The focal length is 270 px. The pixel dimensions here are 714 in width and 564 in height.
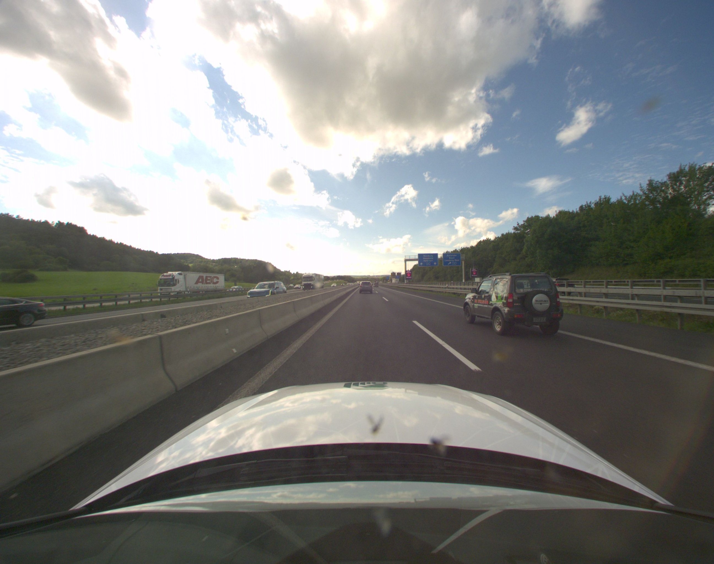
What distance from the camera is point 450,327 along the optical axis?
8770mm

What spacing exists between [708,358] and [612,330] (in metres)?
3.11

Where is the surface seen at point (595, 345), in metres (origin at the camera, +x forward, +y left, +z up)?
(6.04, -5.28, -1.46)

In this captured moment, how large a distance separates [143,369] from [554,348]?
7.51 m

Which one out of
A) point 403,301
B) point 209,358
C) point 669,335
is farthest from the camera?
point 403,301

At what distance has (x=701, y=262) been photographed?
24.3m

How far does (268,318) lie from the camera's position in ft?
25.7

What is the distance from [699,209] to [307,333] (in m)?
43.3

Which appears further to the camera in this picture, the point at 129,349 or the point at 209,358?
the point at 209,358

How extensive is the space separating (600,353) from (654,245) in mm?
35506

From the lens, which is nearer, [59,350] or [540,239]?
[59,350]

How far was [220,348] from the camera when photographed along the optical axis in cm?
513

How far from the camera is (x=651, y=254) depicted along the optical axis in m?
28.9

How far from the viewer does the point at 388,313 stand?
1289cm

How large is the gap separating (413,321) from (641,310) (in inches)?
337

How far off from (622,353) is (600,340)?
1.30m

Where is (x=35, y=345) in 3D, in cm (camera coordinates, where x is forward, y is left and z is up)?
(385, 471, -93)

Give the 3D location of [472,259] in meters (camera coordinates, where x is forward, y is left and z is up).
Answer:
(73.31, -30.41, 5.57)

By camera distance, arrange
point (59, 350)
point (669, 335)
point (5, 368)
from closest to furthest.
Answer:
point (5, 368) < point (59, 350) < point (669, 335)

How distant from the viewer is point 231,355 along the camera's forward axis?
5348mm

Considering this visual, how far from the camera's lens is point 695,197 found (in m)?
27.9

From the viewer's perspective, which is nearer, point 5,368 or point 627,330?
point 5,368

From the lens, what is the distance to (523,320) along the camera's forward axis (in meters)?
6.34
